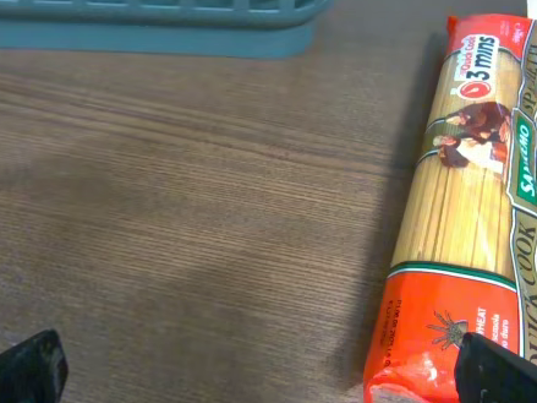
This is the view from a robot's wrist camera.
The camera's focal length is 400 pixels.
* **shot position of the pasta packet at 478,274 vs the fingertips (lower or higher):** higher
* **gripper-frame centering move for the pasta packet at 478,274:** right by 0.096 m, down by 0.030 m
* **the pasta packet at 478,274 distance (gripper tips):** 0.127 m
